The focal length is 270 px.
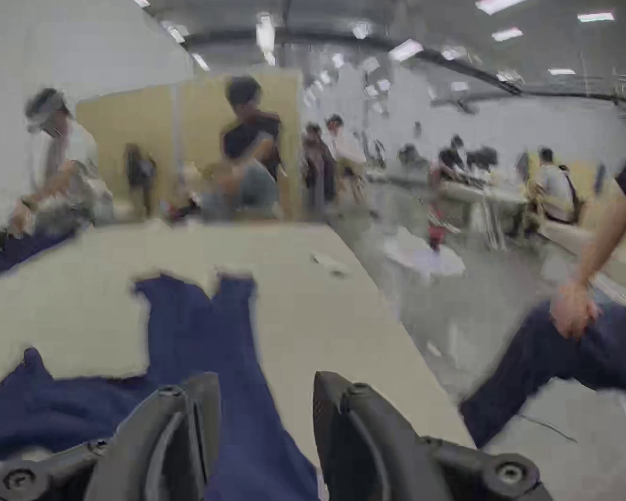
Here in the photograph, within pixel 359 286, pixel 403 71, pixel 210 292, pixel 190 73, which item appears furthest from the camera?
pixel 403 71

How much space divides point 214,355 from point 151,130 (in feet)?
6.863

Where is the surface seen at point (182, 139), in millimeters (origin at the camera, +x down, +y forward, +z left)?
(-907, 1844, 997)

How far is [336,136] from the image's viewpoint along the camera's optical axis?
3167 mm

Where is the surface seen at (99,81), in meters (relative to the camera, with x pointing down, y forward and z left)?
(-1.827, 1.803, 2.088)

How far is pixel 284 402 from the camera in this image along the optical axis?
0.341 meters

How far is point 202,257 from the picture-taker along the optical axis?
0.785m

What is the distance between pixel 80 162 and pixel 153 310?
52.99 inches

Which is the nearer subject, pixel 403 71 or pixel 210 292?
pixel 210 292

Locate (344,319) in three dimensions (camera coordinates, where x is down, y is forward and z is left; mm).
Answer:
(143, 549, -68)

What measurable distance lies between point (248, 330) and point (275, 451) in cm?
24.4

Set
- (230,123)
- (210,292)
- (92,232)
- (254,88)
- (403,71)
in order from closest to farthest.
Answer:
(210,292)
(92,232)
(254,88)
(230,123)
(403,71)

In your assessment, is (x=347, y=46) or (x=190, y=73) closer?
(x=190, y=73)

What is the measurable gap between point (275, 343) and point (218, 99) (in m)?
1.990

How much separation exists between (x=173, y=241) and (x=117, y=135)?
158.5 centimetres

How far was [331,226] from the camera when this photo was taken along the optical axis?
9.835 ft

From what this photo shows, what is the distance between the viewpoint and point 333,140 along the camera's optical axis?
3194 millimetres

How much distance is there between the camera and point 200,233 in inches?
39.93

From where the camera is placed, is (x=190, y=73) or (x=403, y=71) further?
(x=403, y=71)

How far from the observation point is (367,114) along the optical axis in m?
6.958

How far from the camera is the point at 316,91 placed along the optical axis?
6521 mm

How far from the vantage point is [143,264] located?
705 millimetres

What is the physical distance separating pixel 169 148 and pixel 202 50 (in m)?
5.735
